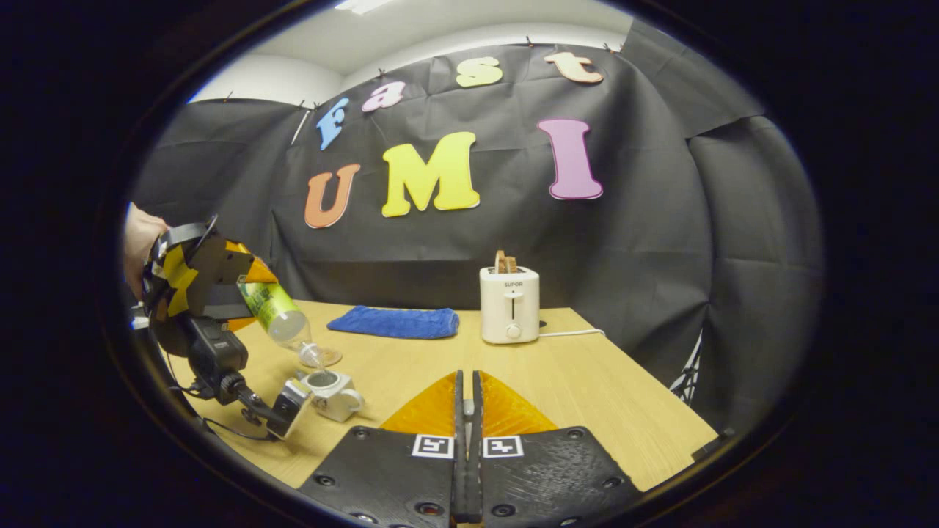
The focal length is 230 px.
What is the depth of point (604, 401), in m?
0.225
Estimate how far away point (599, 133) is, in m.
0.519
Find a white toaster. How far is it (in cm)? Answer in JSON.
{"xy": [510, 301], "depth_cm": 45.8}
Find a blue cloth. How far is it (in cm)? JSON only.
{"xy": [389, 323], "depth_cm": 57.4}
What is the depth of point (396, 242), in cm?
75.2
